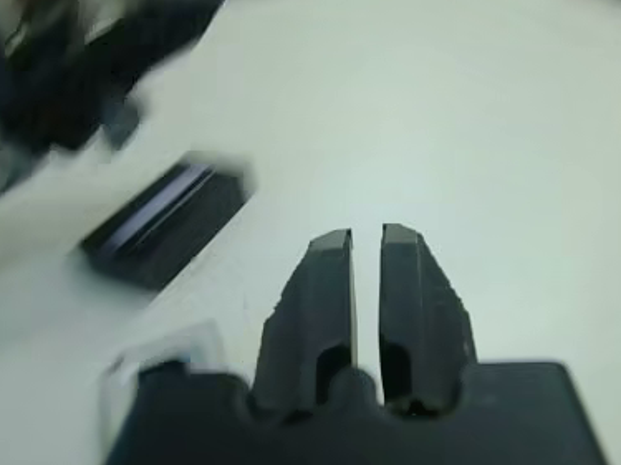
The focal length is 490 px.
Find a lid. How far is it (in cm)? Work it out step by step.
Position in the image: (163, 220)
Endpoints: (109, 275), (236, 168)
Apparent size = √((236 - 109)² + (275 - 168)²) = 166 px
True size ≈ 11.6 cm
Depth = focal length · true size / apparent size = 490 · 11.6 / 166 = 34.2 cm
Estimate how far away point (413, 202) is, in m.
0.356
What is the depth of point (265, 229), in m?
0.347
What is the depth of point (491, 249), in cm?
31.4
